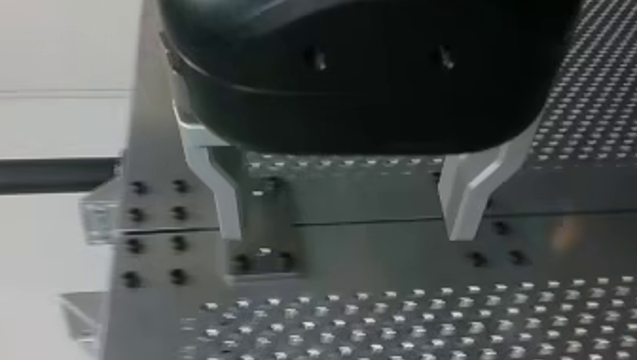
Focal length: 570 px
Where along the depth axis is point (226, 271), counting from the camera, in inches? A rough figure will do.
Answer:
15 inches
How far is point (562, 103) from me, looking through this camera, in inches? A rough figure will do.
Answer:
24 inches
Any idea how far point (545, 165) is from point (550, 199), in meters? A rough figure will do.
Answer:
0.05 meters
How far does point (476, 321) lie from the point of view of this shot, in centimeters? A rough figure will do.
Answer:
38 centimeters
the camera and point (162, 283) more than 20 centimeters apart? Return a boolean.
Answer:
true
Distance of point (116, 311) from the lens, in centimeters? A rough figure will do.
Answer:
35 centimeters
